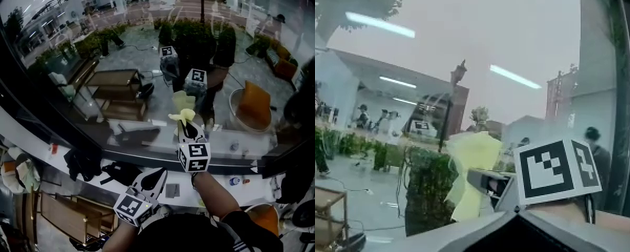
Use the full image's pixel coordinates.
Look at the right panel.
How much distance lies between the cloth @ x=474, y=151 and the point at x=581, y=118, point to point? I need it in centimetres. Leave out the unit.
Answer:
67.2
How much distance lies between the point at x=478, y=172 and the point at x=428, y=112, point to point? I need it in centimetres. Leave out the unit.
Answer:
31.2
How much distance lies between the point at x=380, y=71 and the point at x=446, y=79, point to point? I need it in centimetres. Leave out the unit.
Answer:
19.7
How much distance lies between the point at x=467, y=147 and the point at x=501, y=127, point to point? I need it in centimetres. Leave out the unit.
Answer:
30.3
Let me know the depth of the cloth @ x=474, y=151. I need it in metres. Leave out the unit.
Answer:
0.267
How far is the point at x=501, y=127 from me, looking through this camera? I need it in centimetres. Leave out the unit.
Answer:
55.0
